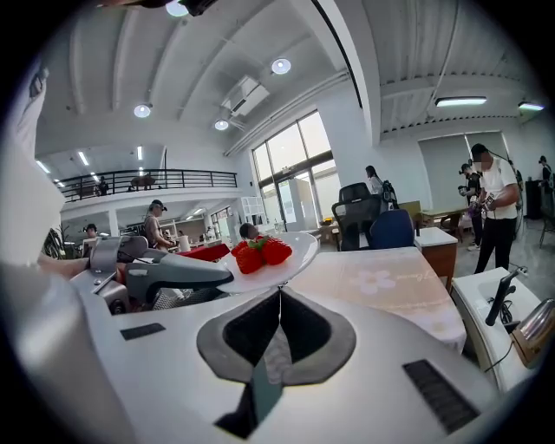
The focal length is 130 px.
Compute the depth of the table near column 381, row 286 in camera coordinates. Maybe 37.4 cm.
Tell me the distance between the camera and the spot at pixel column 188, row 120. Roughly 409.2 cm from the viewpoint.
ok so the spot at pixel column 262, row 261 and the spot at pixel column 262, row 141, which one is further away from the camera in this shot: It would be the spot at pixel column 262, row 141.
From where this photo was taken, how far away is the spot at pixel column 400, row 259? 48.6 cm.
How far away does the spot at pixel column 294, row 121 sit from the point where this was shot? Close to 440.4 cm.
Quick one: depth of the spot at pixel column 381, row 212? Somewhere near 120.6 cm.
